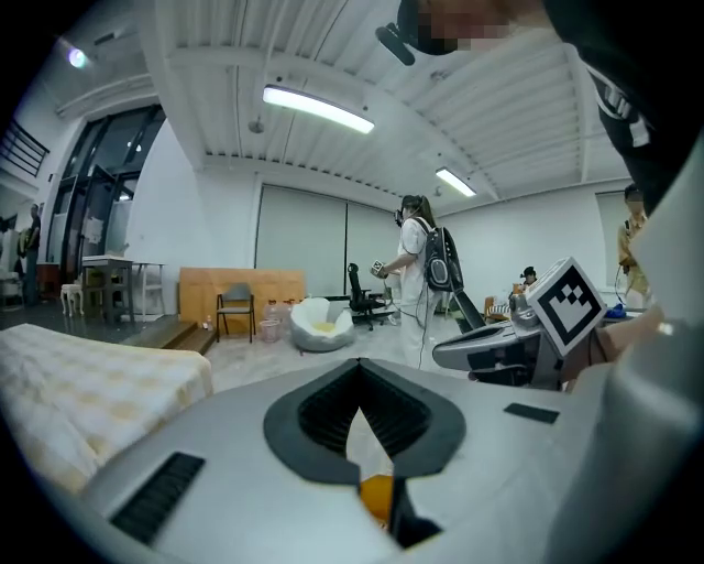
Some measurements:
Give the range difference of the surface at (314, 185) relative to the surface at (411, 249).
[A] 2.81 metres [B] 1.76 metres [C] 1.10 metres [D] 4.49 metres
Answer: B
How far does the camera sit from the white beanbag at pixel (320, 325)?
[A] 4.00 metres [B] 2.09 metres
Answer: B
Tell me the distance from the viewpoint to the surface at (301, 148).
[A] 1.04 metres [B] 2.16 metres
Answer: B
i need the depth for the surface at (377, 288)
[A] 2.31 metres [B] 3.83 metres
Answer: B
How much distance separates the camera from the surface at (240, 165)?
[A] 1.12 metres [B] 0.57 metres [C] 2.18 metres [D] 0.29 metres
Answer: C
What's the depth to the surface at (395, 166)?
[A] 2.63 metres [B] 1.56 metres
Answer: A
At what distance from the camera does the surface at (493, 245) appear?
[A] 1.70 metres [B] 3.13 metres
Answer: B
